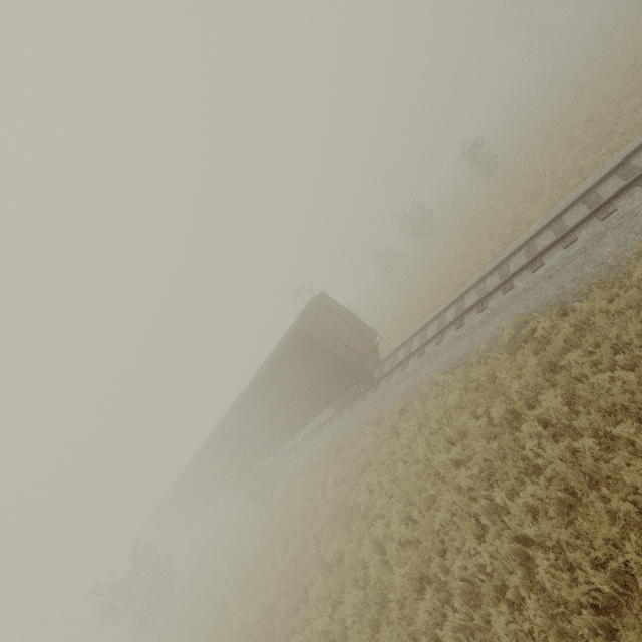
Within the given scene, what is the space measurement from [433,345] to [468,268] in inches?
229

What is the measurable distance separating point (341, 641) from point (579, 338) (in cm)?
921

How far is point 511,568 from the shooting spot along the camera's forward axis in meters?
5.46

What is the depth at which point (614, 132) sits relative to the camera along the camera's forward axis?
12.5m

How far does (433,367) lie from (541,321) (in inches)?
165

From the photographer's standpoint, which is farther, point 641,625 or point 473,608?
point 473,608

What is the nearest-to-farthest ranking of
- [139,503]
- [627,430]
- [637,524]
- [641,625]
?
1. [641,625]
2. [637,524]
3. [627,430]
4. [139,503]

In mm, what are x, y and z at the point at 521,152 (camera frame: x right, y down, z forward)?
(12975, -10894, 20812)

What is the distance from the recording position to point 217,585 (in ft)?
58.9

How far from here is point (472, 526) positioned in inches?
263

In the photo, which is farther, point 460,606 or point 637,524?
point 460,606

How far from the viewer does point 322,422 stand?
18.6m

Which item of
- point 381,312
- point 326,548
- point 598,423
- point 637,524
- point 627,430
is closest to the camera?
point 637,524

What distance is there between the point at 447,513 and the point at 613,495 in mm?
3510

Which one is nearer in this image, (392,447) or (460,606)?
(460,606)

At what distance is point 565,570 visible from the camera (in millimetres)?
4945

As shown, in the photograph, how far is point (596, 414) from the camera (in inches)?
219

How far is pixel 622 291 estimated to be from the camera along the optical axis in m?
7.46

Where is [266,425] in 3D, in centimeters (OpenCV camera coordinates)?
(-321, 616, 1888)

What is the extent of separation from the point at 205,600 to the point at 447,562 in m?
19.4
